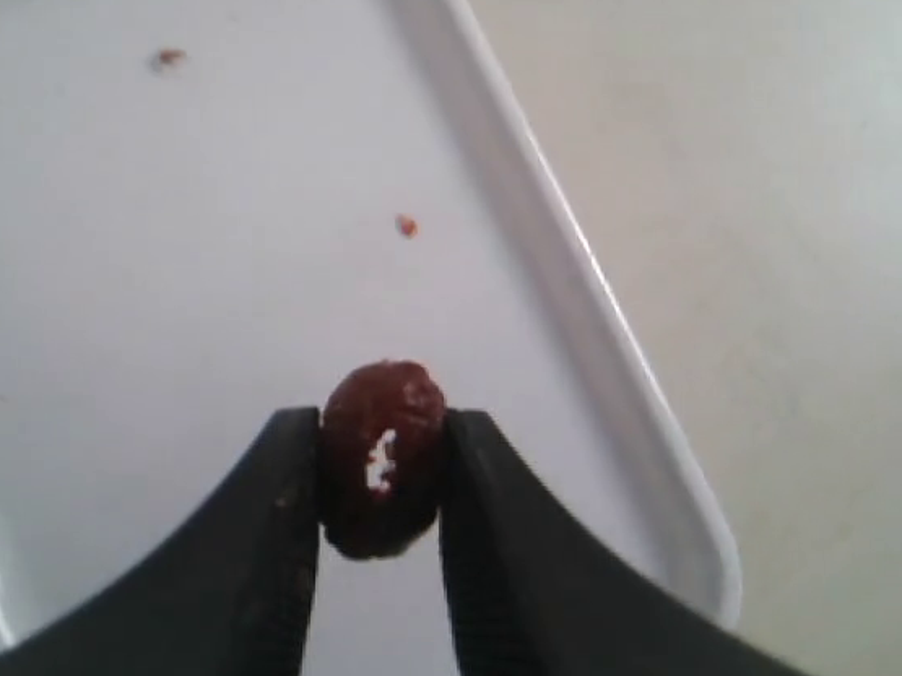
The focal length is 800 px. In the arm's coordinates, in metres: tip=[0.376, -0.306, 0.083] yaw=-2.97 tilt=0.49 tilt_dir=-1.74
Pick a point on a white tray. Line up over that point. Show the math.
White tray: at (124, 259)
Going straight down, the gripper lands at: (390, 467)
Gap right in the image ≈ -0.053 m
Gap up in the image ≈ 0.040 m
Image right, in the arm's axes = (cos(yaw), sin(yaw)) = (cos(-2.97), sin(-2.97)) = (-0.985, -0.171)
Image up, in the arm's axes = (-sin(yaw), cos(yaw)) = (0.171, -0.985)
Move = gap right × image right + gap up × image up = -0.053 × (-0.985, -0.171) + 0.040 × (0.171, -0.985) = (0.059, -0.030) m
Target = tip + move = (0.376, -0.306) + (0.059, -0.030) = (0.435, -0.336) m
Length of the move = √(0.059² + (-0.030)²) = 0.066 m
Lined up to begin with (within 0.02 m)? 0.066 ≥ 0.02, so no
